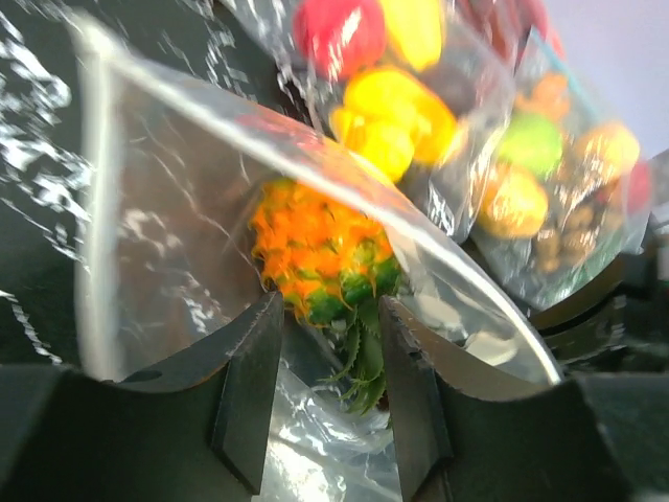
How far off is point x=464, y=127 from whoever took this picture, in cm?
about 35.2 centimeters

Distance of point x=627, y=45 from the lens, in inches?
about 21.5 inches

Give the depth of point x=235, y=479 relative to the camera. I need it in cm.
about 8.8 centimeters

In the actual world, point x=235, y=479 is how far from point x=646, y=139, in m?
about 0.716 meters

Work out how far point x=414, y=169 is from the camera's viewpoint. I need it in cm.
about 34.2 centimeters

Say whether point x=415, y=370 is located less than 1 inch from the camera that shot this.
no

